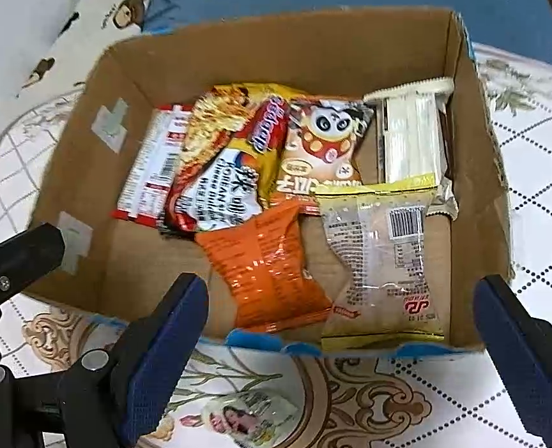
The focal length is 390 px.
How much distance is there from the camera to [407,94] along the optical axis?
0.973 ft

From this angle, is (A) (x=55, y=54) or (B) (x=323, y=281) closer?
(B) (x=323, y=281)

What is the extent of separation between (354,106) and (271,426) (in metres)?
0.277

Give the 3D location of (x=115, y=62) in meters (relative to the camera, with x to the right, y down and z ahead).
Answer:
(-0.166, -0.154, 0.347)

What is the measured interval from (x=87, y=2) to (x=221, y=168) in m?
1.243

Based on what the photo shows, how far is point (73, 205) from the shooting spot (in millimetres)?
323

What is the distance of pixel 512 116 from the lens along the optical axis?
0.306 metres

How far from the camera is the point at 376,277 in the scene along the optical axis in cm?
26.0

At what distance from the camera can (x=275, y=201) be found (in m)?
0.326

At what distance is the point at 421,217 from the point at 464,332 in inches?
3.35

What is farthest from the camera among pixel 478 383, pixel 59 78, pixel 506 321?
pixel 59 78

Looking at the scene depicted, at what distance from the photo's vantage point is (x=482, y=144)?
217 mm

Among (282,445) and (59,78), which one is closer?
(282,445)

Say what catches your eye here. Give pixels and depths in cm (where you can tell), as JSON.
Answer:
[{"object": "orange bag", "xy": [265, 270], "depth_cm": 29.2}, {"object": "Buldak noodle packet", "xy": [221, 167], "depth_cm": 32.6}, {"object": "small pictured packet", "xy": [246, 419], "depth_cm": 28.7}, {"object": "panda packet", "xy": [326, 142], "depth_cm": 32.0}, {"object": "clear yellow-edged packet", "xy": [379, 256]}, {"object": "open cardboard box", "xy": [85, 148], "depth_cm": 33.4}]

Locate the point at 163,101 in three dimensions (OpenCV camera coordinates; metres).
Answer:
(-0.128, -0.130, 0.406)

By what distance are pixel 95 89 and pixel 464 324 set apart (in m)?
0.368

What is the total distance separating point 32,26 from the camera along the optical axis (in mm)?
1022

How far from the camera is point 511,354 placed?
8.0cm
